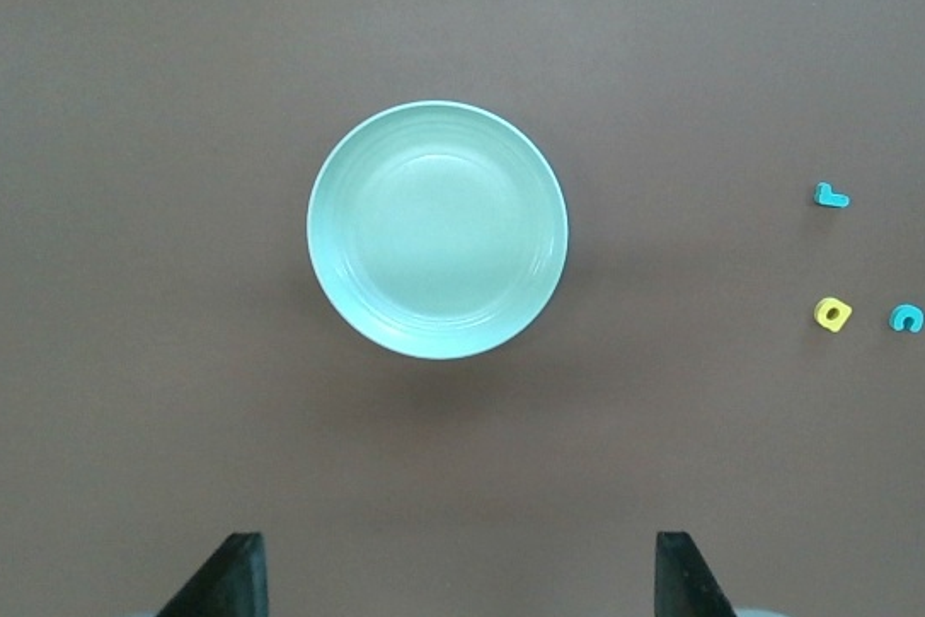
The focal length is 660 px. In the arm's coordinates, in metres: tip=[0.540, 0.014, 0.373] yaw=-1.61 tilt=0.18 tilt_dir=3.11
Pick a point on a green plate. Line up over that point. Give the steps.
Green plate: at (438, 229)
Spot straight below the gripper: (490, 248)
Error right in the image ≈ -0.041 m
Error up in the image ≈ 0.015 m
Image right, in the arm's axes = (cos(yaw), sin(yaw)) = (cos(-1.61), sin(-1.61)) = (-0.039, -0.999)
Image up, in the arm's axes = (-sin(yaw), cos(yaw)) = (0.999, -0.039)
Move = error right · image right + error up · image up = -0.041 · (-0.039, -0.999) + 0.015 · (0.999, -0.039) = (0.017, 0.040) m
Target = tip + move = (0.540, 0.014) + (0.017, 0.040) = (0.557, 0.054) m
Length of the move = √(0.017² + 0.040²) = 0.043 m
Lined up before moving (within 0.02 m)? 0.043 ≥ 0.02, so no
